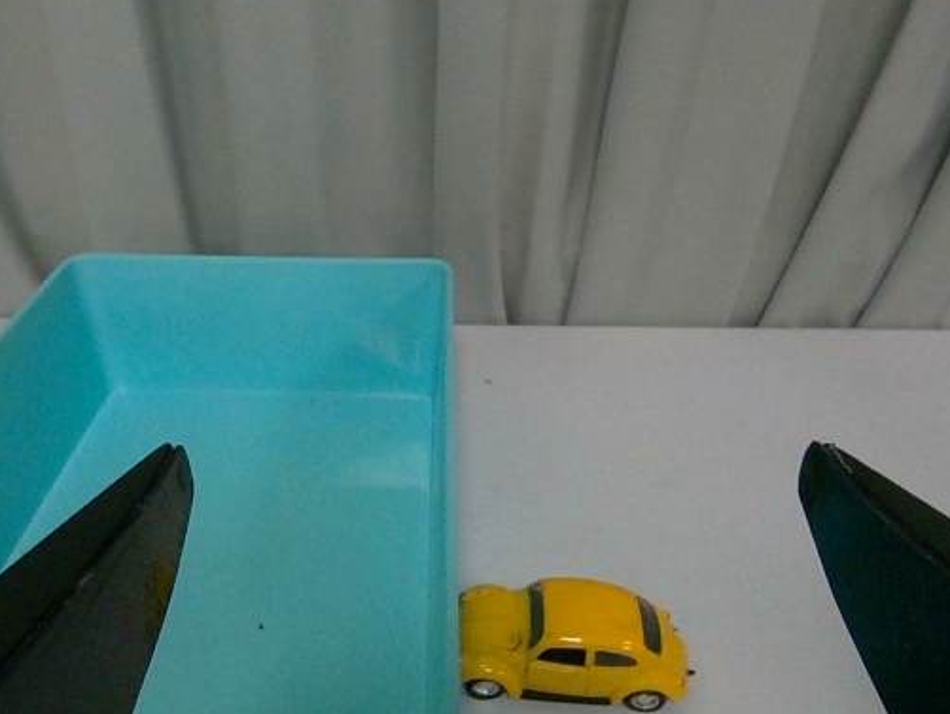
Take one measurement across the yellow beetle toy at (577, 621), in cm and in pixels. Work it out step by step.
Actual size ≈ 5.0 cm
Edge pixels: (570, 699), (581, 578)
Apparent size = √((581 - 570)² + (699 - 578)²) = 121 px
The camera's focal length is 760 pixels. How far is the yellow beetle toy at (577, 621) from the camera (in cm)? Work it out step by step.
Distance from the camera = focal length · actual size / apparent size = 760 · 5.0 / 121 = 31.4 cm
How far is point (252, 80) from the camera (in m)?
0.47
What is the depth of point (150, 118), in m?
0.48
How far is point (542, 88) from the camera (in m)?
0.47
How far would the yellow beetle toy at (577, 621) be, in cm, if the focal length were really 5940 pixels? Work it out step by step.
Distance from the camera = focal length · actual size / apparent size = 5940 · 5.0 / 121 = 245.5 cm
